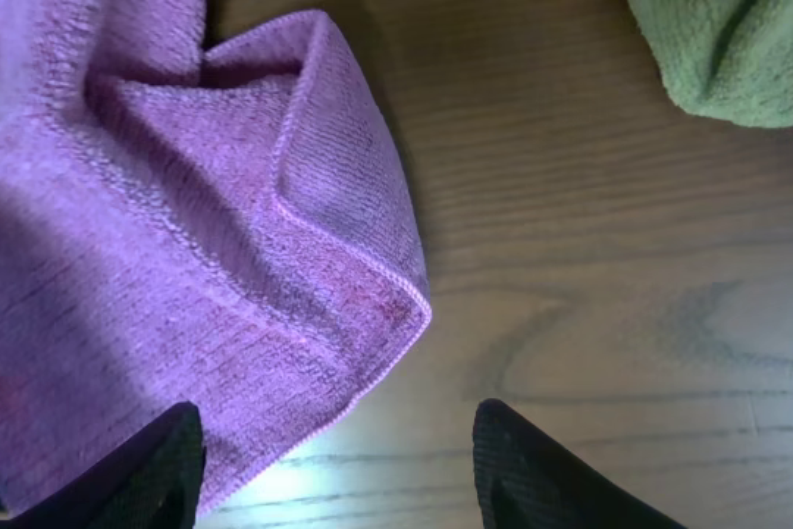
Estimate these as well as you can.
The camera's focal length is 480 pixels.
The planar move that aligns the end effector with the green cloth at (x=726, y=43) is fifteen centimetres right and seven centimetres up.
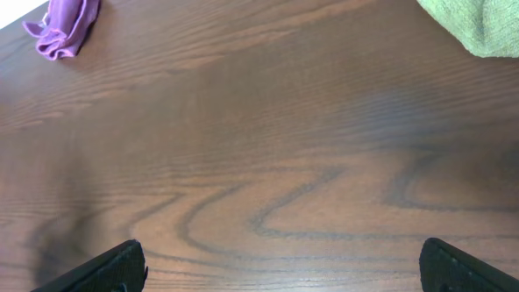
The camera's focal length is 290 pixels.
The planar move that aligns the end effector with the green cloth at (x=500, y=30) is eighteen centimetres right and seven centimetres up.
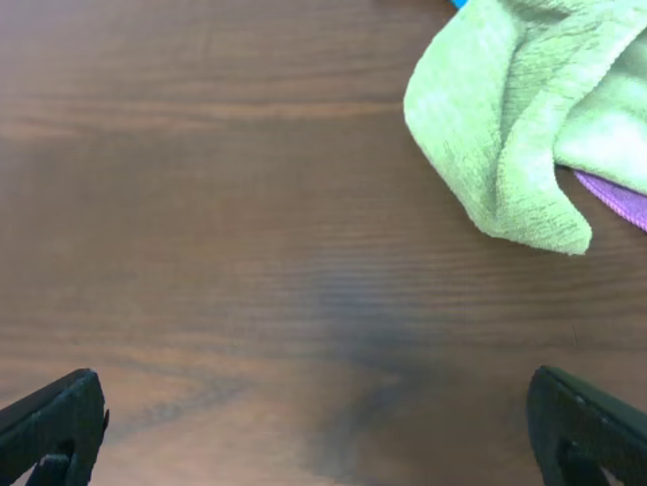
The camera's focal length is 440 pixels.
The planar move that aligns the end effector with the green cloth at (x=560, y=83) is twelve centimetres right and five centimetres up.
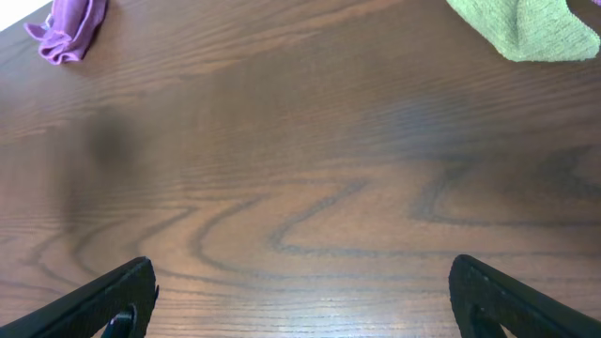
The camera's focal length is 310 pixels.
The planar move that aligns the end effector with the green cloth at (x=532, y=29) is eighteen centimetres right and seven centimetres up.
